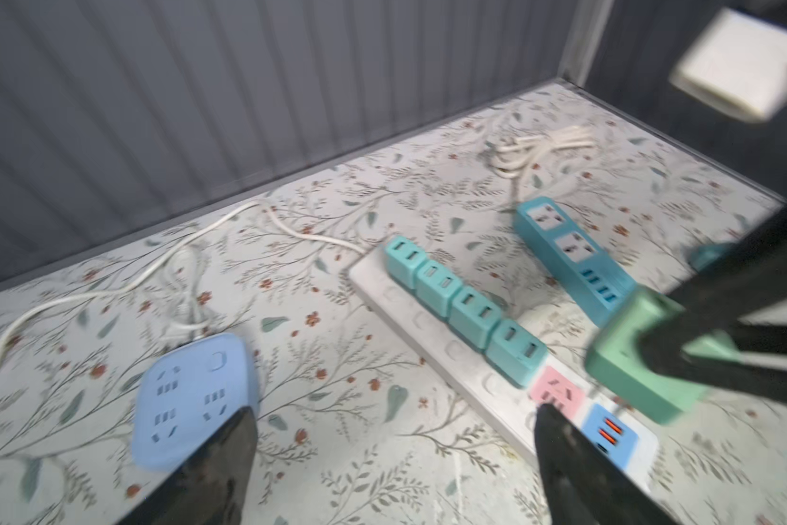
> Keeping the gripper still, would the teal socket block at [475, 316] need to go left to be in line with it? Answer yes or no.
yes
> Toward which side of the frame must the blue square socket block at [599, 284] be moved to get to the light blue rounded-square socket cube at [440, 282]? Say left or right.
left
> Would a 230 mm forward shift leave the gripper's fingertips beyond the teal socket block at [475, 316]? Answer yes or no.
yes
